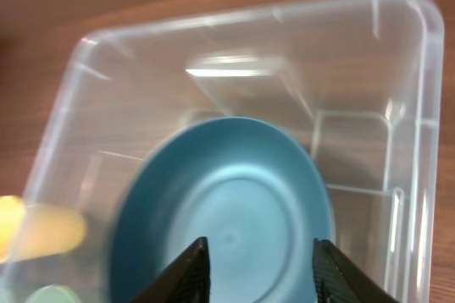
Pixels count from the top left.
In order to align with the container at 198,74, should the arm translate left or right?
left

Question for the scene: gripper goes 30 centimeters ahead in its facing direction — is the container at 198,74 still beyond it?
no

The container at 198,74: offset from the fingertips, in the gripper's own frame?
6.2 centimeters left, then 3.2 centimeters up, then 17.1 centimeters forward

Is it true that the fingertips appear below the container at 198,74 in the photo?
yes

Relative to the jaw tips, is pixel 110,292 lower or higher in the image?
lower

